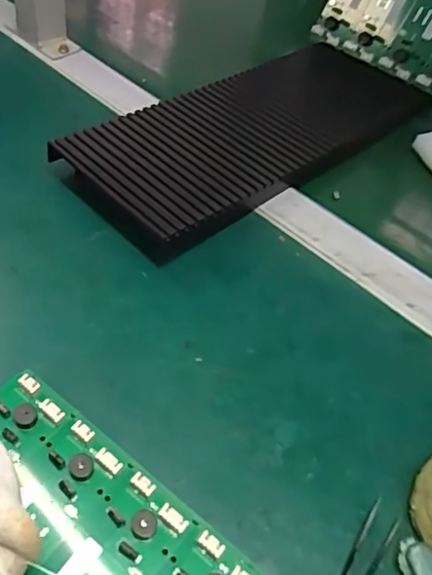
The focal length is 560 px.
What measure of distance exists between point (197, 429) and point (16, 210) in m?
0.242

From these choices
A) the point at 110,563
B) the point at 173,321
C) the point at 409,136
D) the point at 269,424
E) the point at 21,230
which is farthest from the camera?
the point at 409,136

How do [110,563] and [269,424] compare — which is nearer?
[110,563]

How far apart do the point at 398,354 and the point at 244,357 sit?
10.8cm

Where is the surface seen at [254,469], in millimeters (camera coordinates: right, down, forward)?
(20, 105, 332)

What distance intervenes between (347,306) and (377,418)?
8.7cm

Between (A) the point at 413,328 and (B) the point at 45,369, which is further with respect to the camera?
(A) the point at 413,328

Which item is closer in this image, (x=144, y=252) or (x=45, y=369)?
(x=45, y=369)

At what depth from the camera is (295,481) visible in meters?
0.333

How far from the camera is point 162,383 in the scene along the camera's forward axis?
36.0 centimetres

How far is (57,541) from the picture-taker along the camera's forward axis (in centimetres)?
28.2

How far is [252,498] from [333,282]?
0.180 metres

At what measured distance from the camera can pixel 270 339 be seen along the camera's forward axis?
0.392 meters

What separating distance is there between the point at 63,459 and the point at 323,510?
0.485ft

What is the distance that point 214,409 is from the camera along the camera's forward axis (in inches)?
13.84

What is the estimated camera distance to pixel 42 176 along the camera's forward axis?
470 mm

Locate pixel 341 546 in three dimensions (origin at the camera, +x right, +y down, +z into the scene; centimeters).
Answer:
(6.5, 13.8, 31.3)

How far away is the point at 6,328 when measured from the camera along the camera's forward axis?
1.215 ft

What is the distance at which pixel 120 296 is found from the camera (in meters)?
0.400

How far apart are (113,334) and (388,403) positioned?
184 mm

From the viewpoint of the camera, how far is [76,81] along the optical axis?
574 millimetres

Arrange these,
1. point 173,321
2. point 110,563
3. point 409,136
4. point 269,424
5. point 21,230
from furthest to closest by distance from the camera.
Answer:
1. point 409,136
2. point 21,230
3. point 173,321
4. point 269,424
5. point 110,563

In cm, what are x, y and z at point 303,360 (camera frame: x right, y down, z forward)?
(5.7, 4.9, 39.0)
